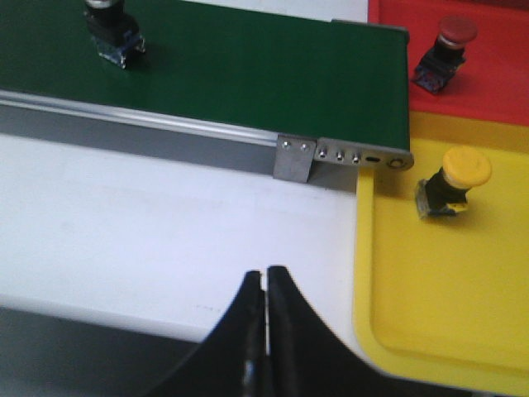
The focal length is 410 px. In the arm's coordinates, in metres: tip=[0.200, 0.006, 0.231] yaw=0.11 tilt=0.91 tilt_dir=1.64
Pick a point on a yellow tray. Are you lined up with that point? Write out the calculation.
Yellow tray: at (441, 284)
Spot straight below the gripper: (257, 388)
Error right in the picture ≈ 0.156 m
Error up in the picture ≈ 0.078 m
Picture right, in the arm's axes = (cos(yaw), sin(yaw)) = (cos(0.11), sin(0.11)) = (0.994, 0.110)
Picture up, in the arm's axes = (-sin(yaw), cos(yaw)) = (-0.110, 0.994)
Move = error right × picture right + error up × picture up = 0.156 × (0.994, 0.110) + 0.078 × (-0.110, 0.994) = (0.146, 0.095) m
New position = tip + move = (0.200, 0.006) + (0.146, 0.095) = (0.346, 0.101) m
Distance to move = √(0.146² + 0.095²) = 0.174 m
Lined up (within 0.02 m)? 0.174 ≥ 0.02, so no
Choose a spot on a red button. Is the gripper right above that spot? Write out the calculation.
Red button: at (458, 29)
Spot straight below the gripper: (257, 388)
Error right in the picture ≈ 0.195 m
Error up in the picture ≈ 0.307 m
Picture right, in the arm's axes = (cos(yaw), sin(yaw)) = (cos(0.11), sin(0.11)) = (0.994, 0.110)
Picture up, in the arm's axes = (-sin(yaw), cos(yaw)) = (-0.110, 0.994)
Move = error right × picture right + error up × picture up = 0.195 × (0.994, 0.110) + 0.307 × (-0.110, 0.994) = (0.160, 0.327) m
New position = tip + move = (0.200, 0.006) + (0.160, 0.327) = (0.360, 0.333) m
Distance to move = √(0.160² + 0.327²) = 0.364 m
Lined up (within 0.02 m)? 0.364 ≥ 0.02, so no
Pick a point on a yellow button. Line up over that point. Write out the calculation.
Yellow button: at (467, 167)
Spot straight below the gripper: (257, 388)
Error right in the picture ≈ 0.162 m
Error up in the picture ≈ 0.147 m
Picture right, in the arm's axes = (cos(yaw), sin(yaw)) = (cos(0.11), sin(0.11)) = (0.994, 0.110)
Picture up, in the arm's axes = (-sin(yaw), cos(yaw)) = (-0.110, 0.994)
Move = error right × picture right + error up × picture up = 0.162 × (0.994, 0.110) + 0.147 × (-0.110, 0.994) = (0.145, 0.164) m
New position = tip + move = (0.200, 0.006) + (0.145, 0.164) = (0.345, 0.170) m
Distance to move = √(0.145² + 0.164²) = 0.219 m
Lined up before the move (within 0.02 m)? 0.219 ≥ 0.02, so no
